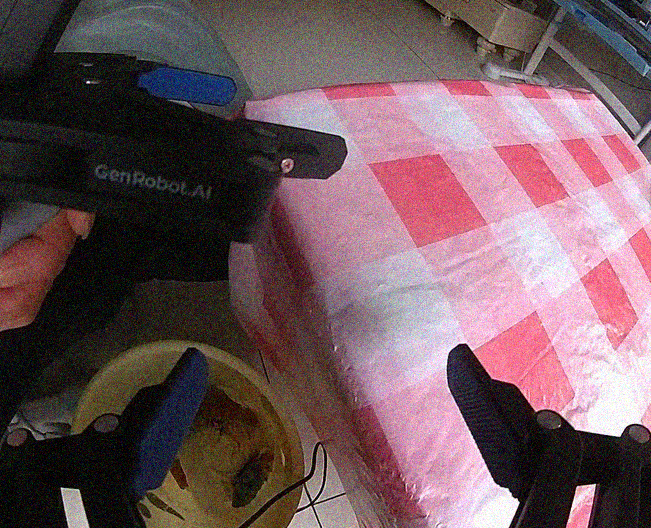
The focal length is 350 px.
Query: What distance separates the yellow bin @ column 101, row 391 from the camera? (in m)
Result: About 0.263 m.
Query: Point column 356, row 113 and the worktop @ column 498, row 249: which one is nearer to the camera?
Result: The worktop @ column 498, row 249.
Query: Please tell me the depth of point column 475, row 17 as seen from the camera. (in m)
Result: About 1.178 m.
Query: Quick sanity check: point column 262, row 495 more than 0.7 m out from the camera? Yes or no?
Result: No.
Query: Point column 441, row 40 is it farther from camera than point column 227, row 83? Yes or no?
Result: Yes.
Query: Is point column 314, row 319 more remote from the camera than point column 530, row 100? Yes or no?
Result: No.
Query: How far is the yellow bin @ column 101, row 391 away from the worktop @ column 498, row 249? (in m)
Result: About 0.342 m.
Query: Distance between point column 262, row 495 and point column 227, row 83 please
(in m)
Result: About 0.455 m.
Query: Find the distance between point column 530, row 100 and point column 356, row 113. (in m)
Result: About 0.211 m.
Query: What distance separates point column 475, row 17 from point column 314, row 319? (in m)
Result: About 1.668 m.
